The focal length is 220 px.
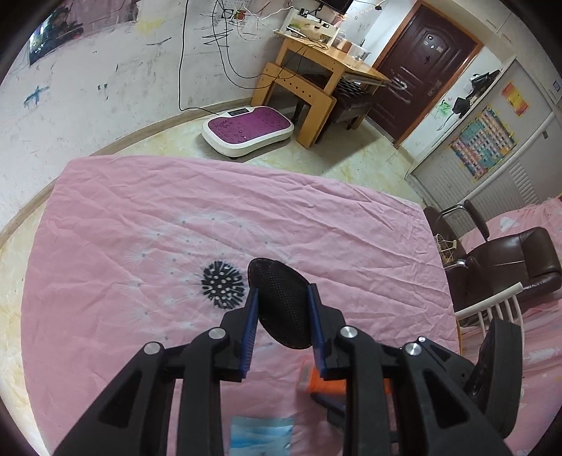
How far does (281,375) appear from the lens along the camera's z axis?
0.504ft

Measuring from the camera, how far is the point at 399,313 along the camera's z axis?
22.5 centimetres

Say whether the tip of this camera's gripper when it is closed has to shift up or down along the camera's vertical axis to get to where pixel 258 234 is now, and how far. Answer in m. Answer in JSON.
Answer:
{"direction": "up", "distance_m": 0.040}

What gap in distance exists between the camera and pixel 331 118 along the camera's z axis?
139.4 centimetres

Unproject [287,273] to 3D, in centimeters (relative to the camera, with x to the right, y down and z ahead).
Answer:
(0.3, 1.9, 12.1)

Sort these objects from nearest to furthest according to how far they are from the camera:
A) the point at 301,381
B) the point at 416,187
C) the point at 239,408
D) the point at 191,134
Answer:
1. the point at 239,408
2. the point at 301,381
3. the point at 191,134
4. the point at 416,187

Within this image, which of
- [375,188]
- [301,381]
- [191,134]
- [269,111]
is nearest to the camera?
[301,381]

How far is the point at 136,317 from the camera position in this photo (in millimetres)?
134

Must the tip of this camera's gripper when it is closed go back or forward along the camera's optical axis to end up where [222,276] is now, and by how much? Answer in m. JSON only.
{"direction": "forward", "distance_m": 0.046}

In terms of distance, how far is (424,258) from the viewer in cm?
29.2

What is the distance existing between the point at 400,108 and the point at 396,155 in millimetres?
654

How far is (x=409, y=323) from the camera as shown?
224 millimetres

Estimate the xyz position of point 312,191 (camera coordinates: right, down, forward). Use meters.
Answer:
(0.036, -0.060, 0.260)

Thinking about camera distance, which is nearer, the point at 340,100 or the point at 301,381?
the point at 301,381

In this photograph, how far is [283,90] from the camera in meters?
1.65

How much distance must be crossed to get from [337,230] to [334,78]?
4.535 ft

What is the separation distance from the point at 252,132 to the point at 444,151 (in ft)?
6.01

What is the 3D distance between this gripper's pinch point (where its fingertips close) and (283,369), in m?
0.08

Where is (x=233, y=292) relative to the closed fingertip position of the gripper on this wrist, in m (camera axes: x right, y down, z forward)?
(-0.041, 0.009, 0.044)

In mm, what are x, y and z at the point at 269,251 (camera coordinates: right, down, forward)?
(-12, 11, 203)

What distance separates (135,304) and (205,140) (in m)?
1.36

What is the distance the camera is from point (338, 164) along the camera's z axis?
1618 mm

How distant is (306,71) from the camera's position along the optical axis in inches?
55.17

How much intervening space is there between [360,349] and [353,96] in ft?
5.99

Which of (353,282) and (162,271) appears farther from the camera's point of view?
(353,282)

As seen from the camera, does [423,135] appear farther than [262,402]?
Yes

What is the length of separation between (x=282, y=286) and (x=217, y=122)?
1403 mm
